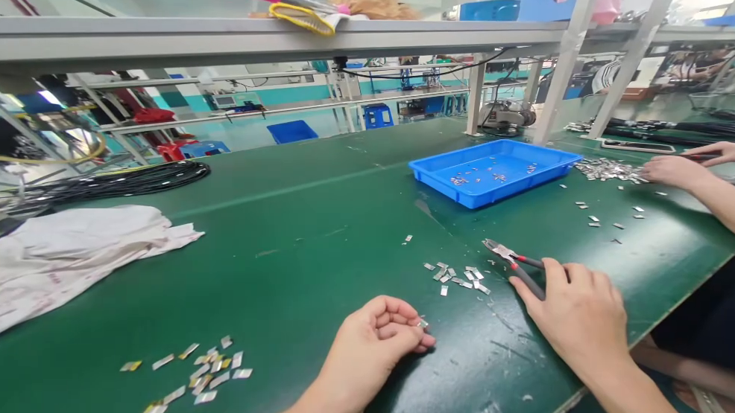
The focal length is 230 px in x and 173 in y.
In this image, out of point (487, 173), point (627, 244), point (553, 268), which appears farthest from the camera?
point (487, 173)

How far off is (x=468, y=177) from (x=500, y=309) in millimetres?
405

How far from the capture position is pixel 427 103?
12.836ft

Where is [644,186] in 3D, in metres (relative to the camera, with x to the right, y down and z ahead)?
(0.615, -0.053, 0.422)

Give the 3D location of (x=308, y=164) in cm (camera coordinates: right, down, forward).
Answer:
(-19.9, -19.8, 81.4)

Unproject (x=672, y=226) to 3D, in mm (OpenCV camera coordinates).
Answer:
(524, 50, 332)

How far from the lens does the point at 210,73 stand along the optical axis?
2.400 m

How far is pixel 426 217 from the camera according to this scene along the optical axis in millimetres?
464

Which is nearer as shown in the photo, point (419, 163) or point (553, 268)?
point (553, 268)

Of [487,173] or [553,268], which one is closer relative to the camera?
[553,268]

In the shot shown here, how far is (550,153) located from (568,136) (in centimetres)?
35.2

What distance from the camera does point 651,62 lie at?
3.296 feet

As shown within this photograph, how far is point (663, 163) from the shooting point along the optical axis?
1.218 ft

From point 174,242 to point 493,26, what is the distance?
86.7 centimetres

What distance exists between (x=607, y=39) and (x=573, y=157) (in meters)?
0.506

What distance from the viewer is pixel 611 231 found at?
0.347 m

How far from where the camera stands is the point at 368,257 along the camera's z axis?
0.400m

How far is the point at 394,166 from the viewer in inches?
27.79

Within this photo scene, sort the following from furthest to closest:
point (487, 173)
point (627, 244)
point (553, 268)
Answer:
point (487, 173) > point (627, 244) > point (553, 268)

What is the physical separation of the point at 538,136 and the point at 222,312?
916 mm

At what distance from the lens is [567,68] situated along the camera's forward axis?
1.502 feet

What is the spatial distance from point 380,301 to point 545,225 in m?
0.336
